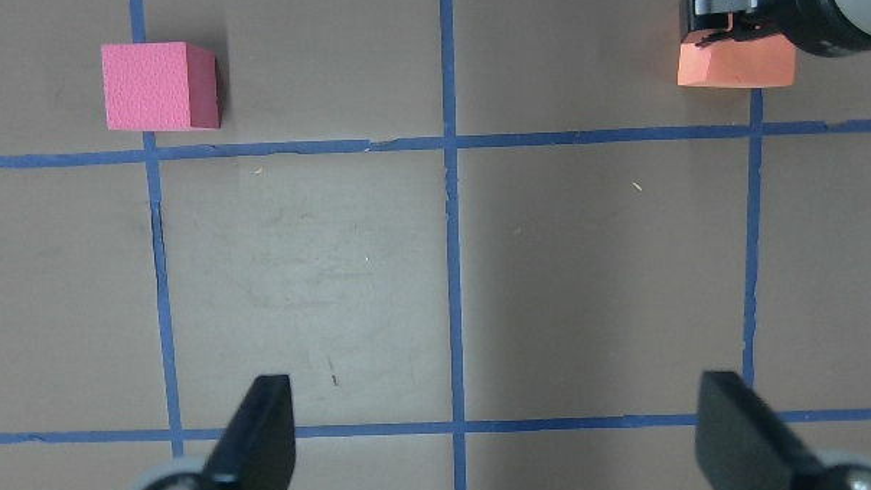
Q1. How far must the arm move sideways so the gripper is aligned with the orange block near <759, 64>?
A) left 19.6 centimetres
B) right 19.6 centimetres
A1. B

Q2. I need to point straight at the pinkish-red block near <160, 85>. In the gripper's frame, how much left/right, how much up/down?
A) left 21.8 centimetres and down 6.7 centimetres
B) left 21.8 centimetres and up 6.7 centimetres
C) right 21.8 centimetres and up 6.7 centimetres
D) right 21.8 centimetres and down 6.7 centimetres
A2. B

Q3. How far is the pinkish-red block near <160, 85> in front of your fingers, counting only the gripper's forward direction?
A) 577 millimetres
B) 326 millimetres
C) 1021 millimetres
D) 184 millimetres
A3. B

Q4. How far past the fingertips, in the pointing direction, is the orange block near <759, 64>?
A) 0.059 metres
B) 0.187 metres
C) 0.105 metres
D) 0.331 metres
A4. D

